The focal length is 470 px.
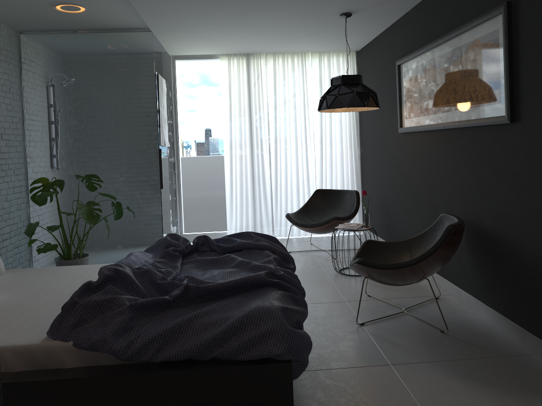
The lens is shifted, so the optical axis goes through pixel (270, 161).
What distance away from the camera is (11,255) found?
459cm

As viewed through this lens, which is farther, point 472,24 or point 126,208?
point 126,208

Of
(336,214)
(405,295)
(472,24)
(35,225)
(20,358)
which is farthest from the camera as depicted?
(336,214)

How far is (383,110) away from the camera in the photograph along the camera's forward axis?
208 inches

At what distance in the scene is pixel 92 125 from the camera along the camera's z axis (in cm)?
500

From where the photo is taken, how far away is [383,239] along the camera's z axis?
18.0ft

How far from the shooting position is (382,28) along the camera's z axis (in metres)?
5.05

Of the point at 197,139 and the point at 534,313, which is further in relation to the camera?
the point at 197,139

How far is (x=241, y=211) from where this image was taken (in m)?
6.25

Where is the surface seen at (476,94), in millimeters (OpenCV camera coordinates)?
(1417, -463, 3230)

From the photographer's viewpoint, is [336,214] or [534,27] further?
[336,214]

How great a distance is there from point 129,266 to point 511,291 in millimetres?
2318

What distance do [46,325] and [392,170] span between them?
12.4ft

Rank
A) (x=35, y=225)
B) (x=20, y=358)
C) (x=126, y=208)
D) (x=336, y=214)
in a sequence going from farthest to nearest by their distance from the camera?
(x=336, y=214)
(x=126, y=208)
(x=35, y=225)
(x=20, y=358)

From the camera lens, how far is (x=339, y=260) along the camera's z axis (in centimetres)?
498

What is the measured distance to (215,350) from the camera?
2.00 meters

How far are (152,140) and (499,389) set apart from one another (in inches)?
153

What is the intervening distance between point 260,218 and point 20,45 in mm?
3469

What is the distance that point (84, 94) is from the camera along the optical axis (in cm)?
498

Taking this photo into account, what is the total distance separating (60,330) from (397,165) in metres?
3.68

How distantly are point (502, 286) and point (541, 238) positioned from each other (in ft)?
1.84

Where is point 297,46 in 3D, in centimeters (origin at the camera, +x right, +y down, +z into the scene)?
(33, -143, 580)

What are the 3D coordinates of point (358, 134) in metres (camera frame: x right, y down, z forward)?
(1.18, -0.37, 6.35)
